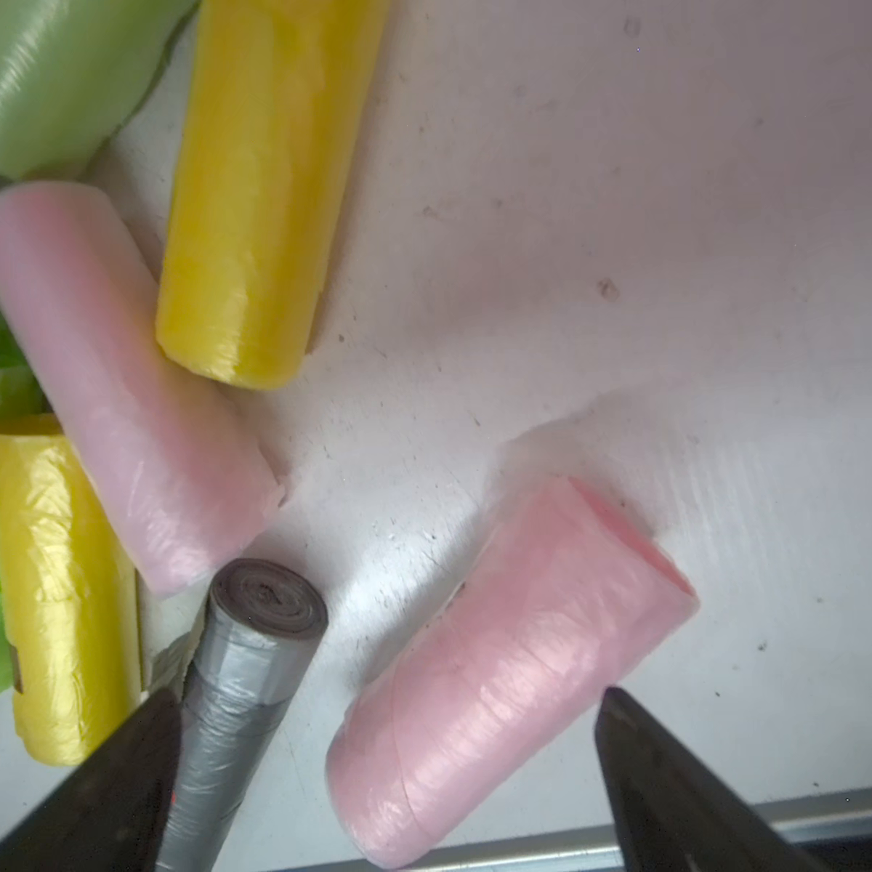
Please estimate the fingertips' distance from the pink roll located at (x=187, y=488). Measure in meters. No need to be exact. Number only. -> 0.10
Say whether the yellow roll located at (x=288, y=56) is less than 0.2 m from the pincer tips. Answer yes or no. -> Yes
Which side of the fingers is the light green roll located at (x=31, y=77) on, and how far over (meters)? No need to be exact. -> left 0.12
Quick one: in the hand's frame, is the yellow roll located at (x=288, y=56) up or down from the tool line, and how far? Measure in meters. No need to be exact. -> up 0.11
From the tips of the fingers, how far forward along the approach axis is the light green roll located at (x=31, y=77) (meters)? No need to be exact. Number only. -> 0.12
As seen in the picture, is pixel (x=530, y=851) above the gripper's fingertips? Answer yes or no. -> No
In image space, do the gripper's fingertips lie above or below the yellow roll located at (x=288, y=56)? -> Below
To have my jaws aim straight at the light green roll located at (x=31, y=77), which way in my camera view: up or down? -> up
